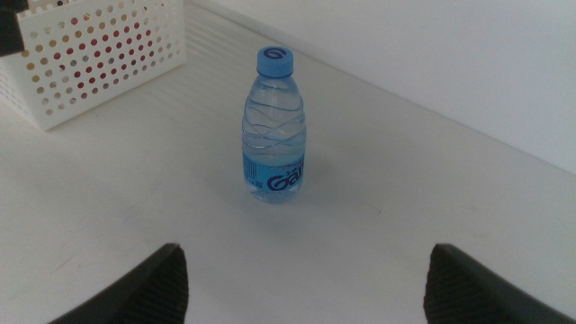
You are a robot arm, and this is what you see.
Question: What's the spatial distance between the blue cap at pixel column 274, row 67 and the bottle at pixel column 274, row 120?
1: 0.049 m 2: 0.072 m
Answer: 1

Question: To grasp the blue cap, what opening width is needed?
1: 0.030 m 2: 0.048 m 3: 0.076 m
Answer: 1

Question: Width across the bottle, please.
1: 0.059 m 2: 0.235 m 3: 0.148 m 4: 0.093 m
Answer: 1

